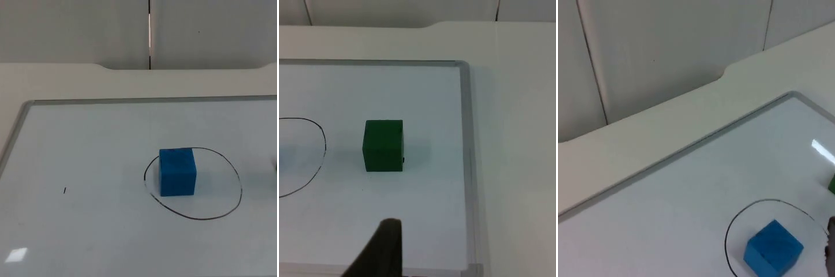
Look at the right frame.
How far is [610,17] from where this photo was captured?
21.93 inches

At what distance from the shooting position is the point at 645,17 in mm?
595

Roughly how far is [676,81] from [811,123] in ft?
0.931

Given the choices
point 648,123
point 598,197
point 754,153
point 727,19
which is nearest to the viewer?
point 598,197

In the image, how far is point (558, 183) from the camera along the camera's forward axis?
1.810 ft

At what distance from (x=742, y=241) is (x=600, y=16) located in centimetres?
38.9

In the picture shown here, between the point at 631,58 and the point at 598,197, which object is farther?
the point at 631,58

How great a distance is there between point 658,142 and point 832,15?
25.03 inches

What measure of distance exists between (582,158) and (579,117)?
92mm

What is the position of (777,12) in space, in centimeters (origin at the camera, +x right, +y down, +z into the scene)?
(18.1, -28.1, 79.2)

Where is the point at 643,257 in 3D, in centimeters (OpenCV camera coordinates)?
(-6.9, 15.5, 46.3)

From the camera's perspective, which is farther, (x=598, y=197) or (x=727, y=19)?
(x=727, y=19)

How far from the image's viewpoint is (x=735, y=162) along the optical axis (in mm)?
582

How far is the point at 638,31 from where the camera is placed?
0.606 m

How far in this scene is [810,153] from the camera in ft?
1.959

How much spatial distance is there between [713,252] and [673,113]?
0.292 metres

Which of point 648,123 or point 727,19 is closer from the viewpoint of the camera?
point 648,123

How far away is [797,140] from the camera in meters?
0.619

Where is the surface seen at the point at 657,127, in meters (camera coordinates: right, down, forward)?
(-0.071, -0.020, 0.644)

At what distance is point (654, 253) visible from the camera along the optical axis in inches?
18.40

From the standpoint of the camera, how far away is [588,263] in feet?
1.502

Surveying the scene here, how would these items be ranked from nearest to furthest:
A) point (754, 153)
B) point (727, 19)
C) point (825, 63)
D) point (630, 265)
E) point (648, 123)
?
1. point (630, 265)
2. point (754, 153)
3. point (648, 123)
4. point (727, 19)
5. point (825, 63)

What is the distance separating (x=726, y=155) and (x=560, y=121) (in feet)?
0.957
